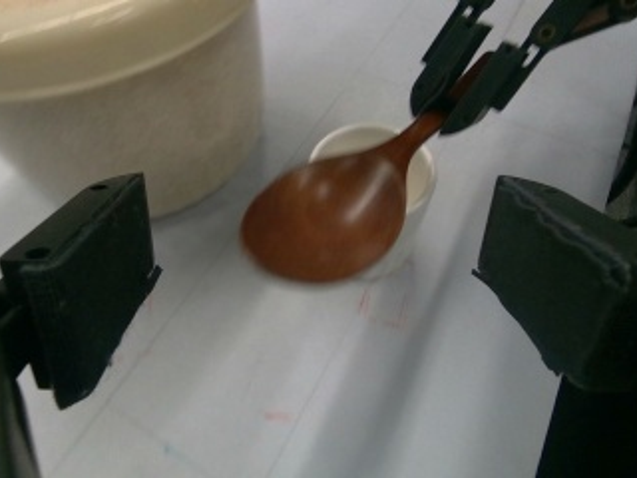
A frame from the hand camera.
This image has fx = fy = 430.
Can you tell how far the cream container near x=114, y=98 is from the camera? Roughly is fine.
18 cm
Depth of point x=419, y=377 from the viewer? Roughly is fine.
23 cm
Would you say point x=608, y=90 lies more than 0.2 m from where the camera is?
yes
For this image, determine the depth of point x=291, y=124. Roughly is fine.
33 cm
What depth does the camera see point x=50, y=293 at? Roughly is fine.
7 cm
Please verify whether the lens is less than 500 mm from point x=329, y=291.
yes
